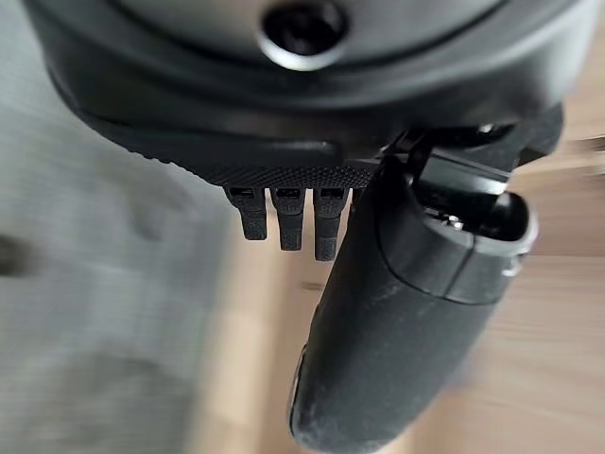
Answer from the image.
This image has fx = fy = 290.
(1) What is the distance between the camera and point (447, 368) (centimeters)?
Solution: Roughly 6.8 centimeters.
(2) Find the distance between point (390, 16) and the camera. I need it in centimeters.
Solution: 3.6 centimeters, roughly.
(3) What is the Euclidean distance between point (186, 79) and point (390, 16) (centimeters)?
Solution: 3.0 centimeters or so.
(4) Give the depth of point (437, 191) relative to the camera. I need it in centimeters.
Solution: 5.8 centimeters from the camera.
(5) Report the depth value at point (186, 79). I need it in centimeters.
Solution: It's 4.4 centimeters away.
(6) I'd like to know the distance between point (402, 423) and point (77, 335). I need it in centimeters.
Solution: About 62.7 centimeters.
